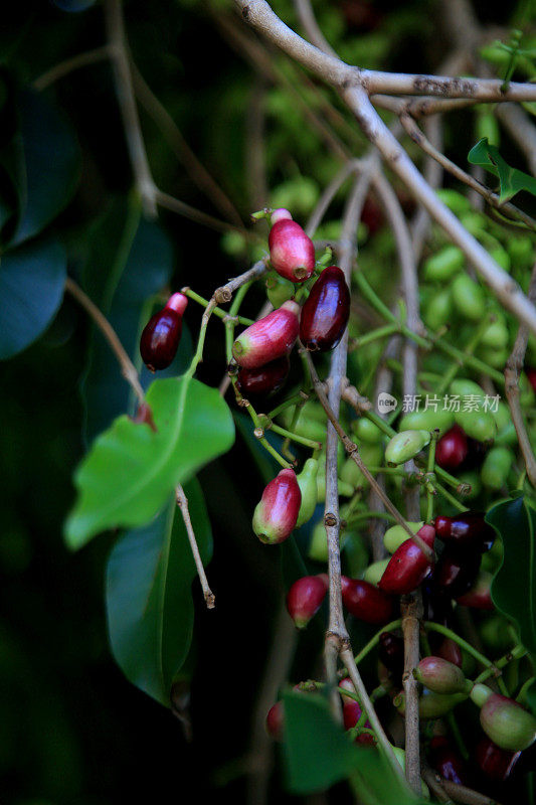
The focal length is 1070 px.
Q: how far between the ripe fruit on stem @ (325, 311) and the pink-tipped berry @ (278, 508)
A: about 2.0 inches
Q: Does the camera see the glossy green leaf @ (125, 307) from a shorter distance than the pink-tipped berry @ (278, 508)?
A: no
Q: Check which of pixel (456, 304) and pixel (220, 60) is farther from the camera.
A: pixel (220, 60)
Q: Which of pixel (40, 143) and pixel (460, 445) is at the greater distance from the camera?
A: pixel (40, 143)
